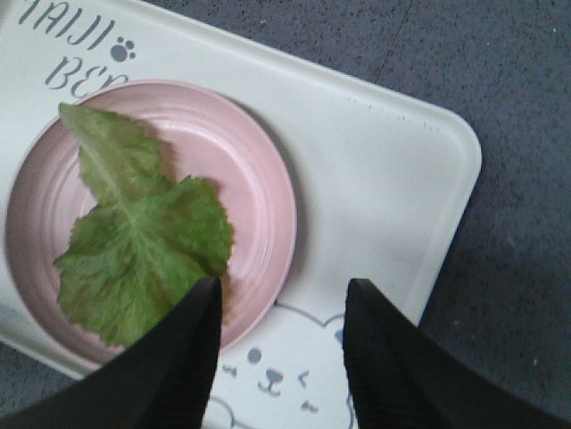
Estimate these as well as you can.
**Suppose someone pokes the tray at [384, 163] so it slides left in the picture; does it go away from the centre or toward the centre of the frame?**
toward the centre

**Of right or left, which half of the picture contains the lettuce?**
left

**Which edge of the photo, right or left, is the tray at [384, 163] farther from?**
left

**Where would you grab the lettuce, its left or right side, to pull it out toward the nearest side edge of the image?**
left

